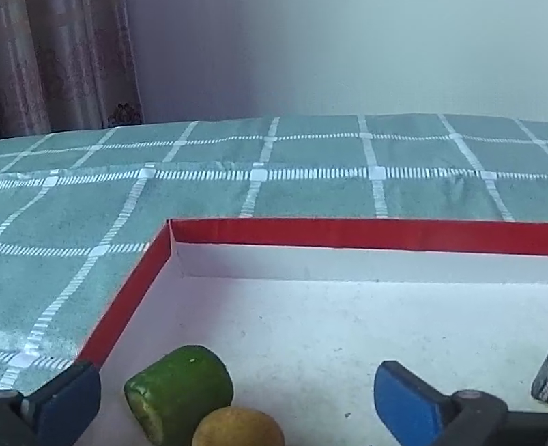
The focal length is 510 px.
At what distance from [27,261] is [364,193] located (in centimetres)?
23.7

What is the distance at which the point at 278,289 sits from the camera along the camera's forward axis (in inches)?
10.28

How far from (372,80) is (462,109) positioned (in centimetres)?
20.0

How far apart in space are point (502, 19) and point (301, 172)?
2.468ft

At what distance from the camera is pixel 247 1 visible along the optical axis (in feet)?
3.44

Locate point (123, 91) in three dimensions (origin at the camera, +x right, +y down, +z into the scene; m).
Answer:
(-0.372, -0.331, 1.211)

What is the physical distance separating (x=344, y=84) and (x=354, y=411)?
3.159ft

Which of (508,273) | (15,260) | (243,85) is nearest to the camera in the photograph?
(508,273)

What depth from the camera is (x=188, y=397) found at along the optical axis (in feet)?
0.55

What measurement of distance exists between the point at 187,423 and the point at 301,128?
15.05 inches

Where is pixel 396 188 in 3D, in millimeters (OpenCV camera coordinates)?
(90, -26, 368)

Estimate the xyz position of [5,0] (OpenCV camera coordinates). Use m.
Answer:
(-0.480, -0.413, 0.772)

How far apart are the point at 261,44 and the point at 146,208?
2.701ft

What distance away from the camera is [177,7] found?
43.28 inches

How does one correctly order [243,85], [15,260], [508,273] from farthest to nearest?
[243,85]
[15,260]
[508,273]

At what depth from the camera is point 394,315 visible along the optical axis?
0.24 metres

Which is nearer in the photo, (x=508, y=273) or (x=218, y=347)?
(x=218, y=347)

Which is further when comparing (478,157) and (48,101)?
(48,101)

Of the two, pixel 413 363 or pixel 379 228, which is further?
pixel 379 228

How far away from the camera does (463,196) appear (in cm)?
35.2

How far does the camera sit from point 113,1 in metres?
1.11

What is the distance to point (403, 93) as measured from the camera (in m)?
1.04

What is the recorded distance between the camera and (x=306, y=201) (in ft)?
1.17
